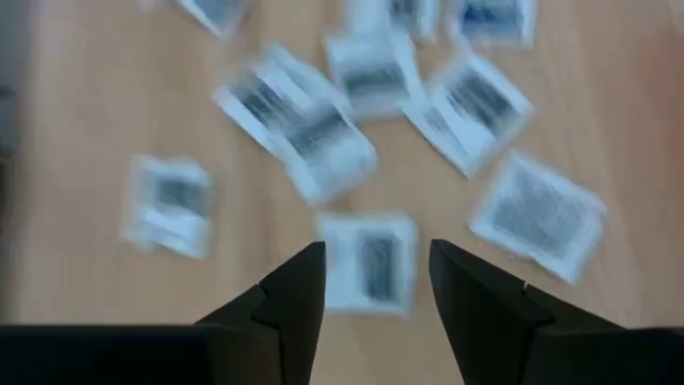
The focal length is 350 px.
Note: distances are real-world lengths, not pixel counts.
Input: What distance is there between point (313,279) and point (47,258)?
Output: Around 24.1 cm.
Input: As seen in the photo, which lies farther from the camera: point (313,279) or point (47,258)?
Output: That's point (47,258).
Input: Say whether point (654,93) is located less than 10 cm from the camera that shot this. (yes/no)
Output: No
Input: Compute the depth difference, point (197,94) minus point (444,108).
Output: 3.1 cm more distance.
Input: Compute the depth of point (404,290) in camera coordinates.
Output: About 18.7 cm.
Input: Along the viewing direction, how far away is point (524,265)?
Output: Around 18.0 cm.
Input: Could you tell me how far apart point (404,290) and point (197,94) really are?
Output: Around 18.0 cm, point to point.
